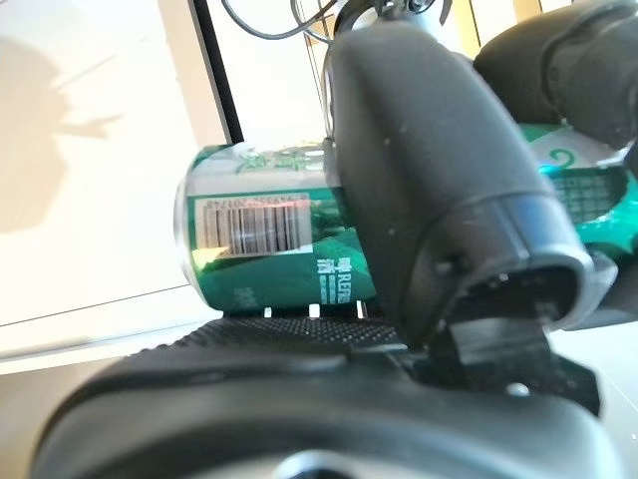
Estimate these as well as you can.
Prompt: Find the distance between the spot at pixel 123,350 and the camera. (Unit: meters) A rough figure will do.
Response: Along the camera's viewing axis, the spot at pixel 123,350 is 0.39 meters out.

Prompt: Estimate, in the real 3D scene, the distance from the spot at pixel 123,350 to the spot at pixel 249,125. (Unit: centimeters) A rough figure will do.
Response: The 3D distance between the spot at pixel 123,350 and the spot at pixel 249,125 comes to 32 centimeters.

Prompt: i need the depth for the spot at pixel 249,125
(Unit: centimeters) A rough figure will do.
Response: The z-distance from the camera to the spot at pixel 249,125 is 33 centimeters.

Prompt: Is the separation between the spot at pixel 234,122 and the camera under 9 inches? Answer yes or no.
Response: No

